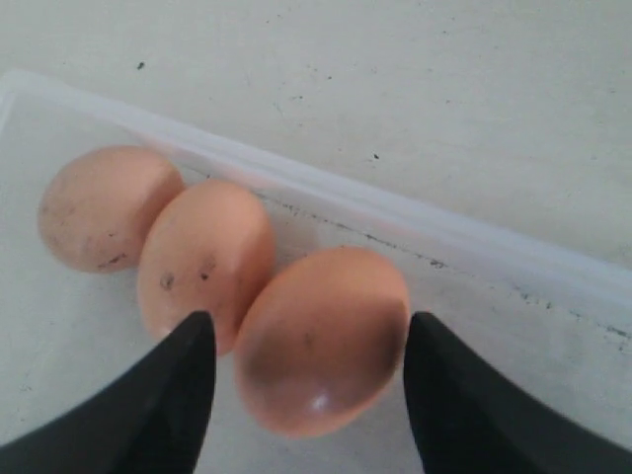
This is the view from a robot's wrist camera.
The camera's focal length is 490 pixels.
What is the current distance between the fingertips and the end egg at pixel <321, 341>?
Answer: Distance is 7 mm.
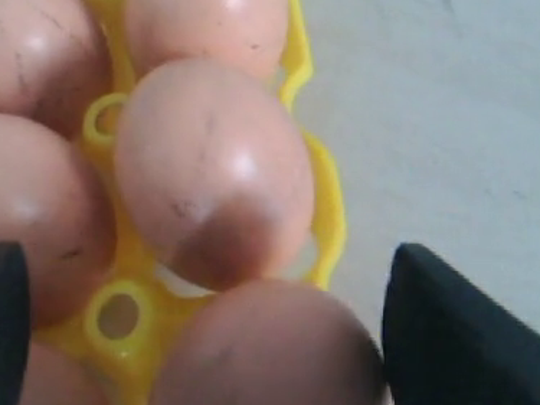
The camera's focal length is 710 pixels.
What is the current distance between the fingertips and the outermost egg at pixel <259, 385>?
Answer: Distance is 18 mm.
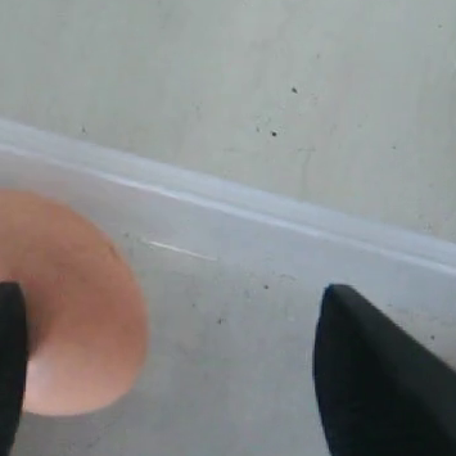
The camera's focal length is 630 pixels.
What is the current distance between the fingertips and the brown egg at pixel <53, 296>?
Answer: Distance is 29 mm.
